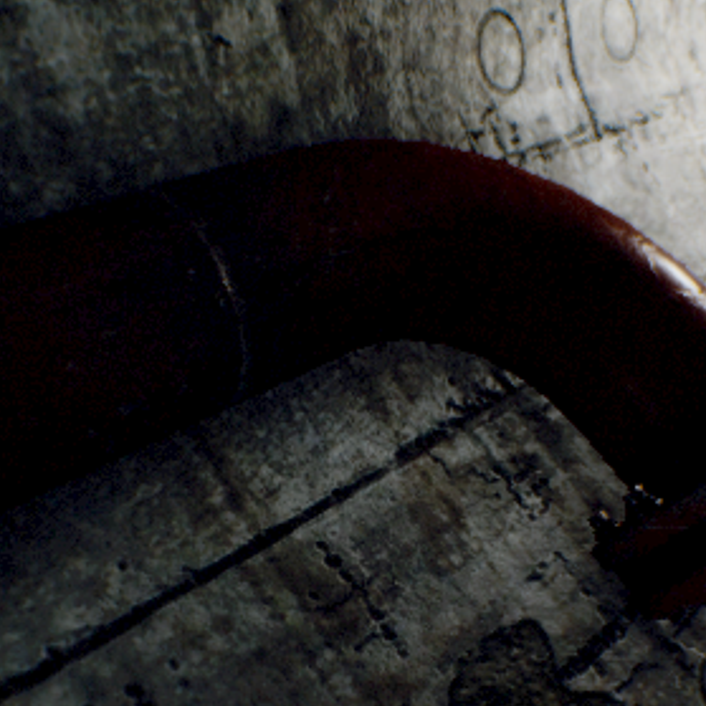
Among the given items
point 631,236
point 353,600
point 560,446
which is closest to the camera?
point 353,600

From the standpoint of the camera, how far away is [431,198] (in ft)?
2.96

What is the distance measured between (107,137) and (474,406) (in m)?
0.56

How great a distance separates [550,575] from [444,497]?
177 mm

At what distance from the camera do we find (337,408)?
1029 mm

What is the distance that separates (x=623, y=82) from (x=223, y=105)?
0.85 metres

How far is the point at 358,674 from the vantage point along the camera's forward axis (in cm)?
85

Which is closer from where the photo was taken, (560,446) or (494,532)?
(494,532)

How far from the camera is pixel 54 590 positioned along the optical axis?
2.52 ft

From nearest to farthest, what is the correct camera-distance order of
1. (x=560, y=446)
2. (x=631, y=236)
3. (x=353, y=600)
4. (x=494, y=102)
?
(x=353, y=600) → (x=631, y=236) → (x=560, y=446) → (x=494, y=102)

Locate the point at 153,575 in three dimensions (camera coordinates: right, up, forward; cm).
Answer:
(-21, -24, 82)

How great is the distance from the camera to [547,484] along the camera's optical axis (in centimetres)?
112

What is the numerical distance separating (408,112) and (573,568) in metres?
0.69

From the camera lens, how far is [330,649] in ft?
2.81

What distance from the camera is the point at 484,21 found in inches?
54.1

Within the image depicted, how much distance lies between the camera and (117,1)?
3.23ft

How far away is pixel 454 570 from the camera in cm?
98

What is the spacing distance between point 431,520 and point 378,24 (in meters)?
0.69

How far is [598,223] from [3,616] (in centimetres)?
77

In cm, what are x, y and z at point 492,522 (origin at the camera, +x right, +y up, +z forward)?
(18, -23, 104)

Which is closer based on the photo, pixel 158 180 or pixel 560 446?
pixel 158 180

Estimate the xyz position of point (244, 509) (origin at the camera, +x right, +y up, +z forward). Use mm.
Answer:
(-124, -183, 905)

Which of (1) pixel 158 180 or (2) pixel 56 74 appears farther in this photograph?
(1) pixel 158 180
